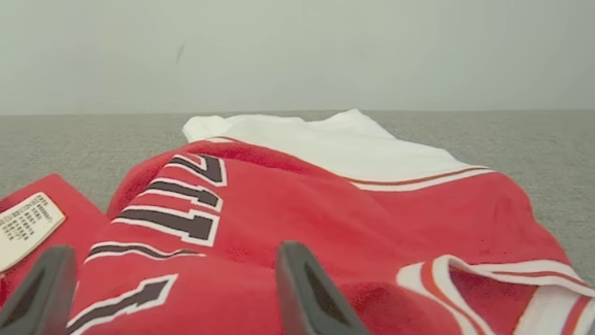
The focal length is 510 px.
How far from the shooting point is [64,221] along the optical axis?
18.6cm

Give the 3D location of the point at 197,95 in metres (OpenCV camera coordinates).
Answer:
(-0.109, -0.080, 0.556)

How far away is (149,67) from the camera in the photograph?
541mm

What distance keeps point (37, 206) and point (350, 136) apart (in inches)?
7.84

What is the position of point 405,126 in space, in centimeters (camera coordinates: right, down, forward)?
(7.1, -2.7, 37.2)

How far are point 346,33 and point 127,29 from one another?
22.2 centimetres

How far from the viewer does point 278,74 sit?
0.549 meters

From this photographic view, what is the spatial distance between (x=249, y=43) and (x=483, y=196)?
0.339 m

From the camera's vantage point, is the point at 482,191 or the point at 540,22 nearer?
the point at 482,191

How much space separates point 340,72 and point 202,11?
152 mm

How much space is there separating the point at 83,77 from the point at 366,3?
30.2 cm

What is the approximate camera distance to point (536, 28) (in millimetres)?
540

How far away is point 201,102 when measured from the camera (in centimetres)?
55.8

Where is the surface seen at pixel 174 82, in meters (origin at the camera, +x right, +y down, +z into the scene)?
(-0.133, -0.093, 0.549)

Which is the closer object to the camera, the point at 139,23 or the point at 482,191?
the point at 482,191

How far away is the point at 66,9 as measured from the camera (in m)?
0.513

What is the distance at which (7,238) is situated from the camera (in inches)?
7.01

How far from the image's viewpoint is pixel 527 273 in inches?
8.40

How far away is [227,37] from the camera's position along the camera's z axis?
53.2cm

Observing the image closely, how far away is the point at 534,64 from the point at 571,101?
0.189 feet
